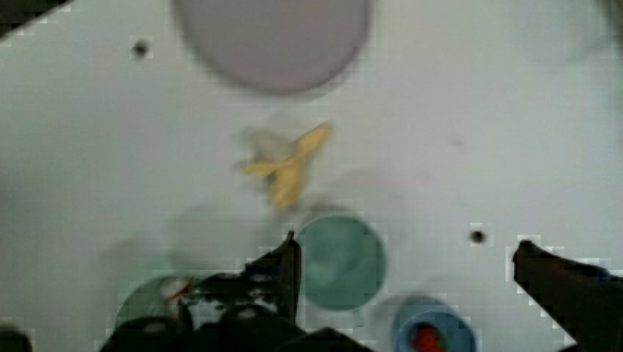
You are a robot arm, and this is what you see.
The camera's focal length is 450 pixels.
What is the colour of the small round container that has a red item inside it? Blue
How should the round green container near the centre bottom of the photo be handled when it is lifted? It should be gripped steadily and kept upright so that anything inside it does not spill.
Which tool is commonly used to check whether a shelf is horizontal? A spirit level
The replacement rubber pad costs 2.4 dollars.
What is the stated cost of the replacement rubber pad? 2.4 dollars
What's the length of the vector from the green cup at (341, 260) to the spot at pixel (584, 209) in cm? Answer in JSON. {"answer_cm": 31.7}
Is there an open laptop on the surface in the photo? No, there is no open laptop on the surface.
